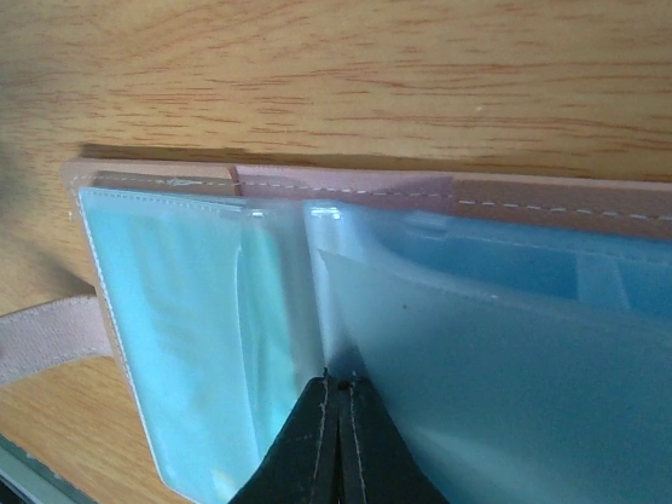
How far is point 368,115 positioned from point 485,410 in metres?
0.049

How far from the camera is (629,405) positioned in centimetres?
6.1

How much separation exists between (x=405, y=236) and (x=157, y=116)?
0.062 m

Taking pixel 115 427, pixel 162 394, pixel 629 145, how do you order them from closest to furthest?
pixel 629 145 < pixel 162 394 < pixel 115 427

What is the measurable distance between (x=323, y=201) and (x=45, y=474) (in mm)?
281

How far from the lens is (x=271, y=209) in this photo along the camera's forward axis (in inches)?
3.28

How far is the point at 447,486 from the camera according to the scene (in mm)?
86

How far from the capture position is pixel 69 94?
0.375 ft

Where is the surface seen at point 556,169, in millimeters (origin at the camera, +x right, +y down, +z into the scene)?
(30, -11, 63)

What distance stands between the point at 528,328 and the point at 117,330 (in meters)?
0.106

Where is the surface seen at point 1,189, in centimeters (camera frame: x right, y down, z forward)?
(-10.9, -2.0, 15.2)

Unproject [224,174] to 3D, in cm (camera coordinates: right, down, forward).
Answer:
(-2.2, -1.5, 9.3)

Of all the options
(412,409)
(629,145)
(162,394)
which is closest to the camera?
(629,145)

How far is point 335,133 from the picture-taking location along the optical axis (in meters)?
0.079

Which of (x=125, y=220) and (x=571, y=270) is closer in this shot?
(x=571, y=270)

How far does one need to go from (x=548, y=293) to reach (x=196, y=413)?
9.3 centimetres

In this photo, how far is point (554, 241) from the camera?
0.063m

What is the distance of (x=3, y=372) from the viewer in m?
0.131

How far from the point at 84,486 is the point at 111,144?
177mm

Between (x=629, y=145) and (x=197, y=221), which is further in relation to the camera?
(x=197, y=221)

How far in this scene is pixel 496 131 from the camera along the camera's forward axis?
6.5cm

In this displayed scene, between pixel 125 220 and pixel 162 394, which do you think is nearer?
pixel 125 220

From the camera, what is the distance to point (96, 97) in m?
0.109
